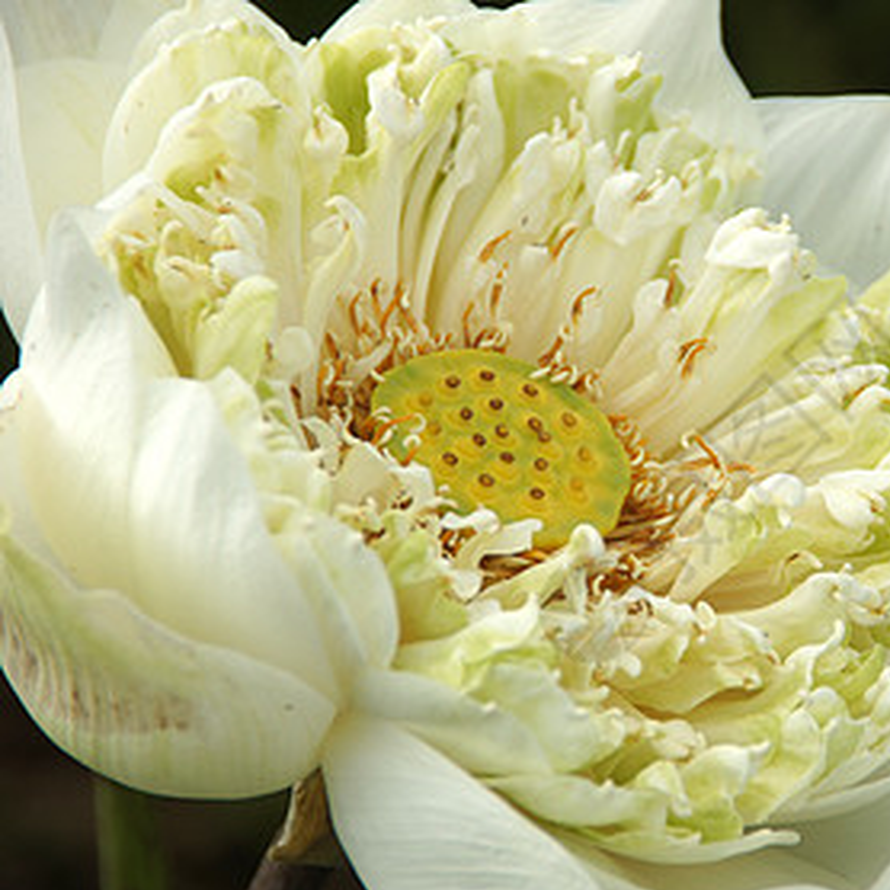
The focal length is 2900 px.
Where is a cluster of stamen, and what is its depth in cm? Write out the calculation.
Location: (507, 424)
Opposite edges: (328, 334), (693, 513)
Apparent size = √((693 - 328)² + (513 - 334)²) = 407 px
Real size ≈ 4.7 cm
Depth = focal length × real size / apparent size = 2900 × 4.7 / 407 = 33.5 cm
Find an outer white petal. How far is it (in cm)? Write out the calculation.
Location: (148, 478)
Opposite edges: (52, 244), (328, 693)
Apparent size = √((328 - 52)² + (693 - 244)²) = 527 px
Real size ≈ 5.1 cm
Depth = focal length × real size / apparent size = 2900 × 5.1 / 527 = 28.1 cm
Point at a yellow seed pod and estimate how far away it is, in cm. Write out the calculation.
Location: (507, 440)
Opposite edges: (382, 379), (622, 501)
Apparent size = √((622 - 382)² + (501 - 379)²) = 269 px
Real size ≈ 3.1 cm
Depth = focal length × real size / apparent size = 2900 × 3.1 / 269 = 33.4 cm
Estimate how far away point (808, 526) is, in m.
0.330
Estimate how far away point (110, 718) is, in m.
0.287
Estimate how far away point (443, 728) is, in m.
0.290
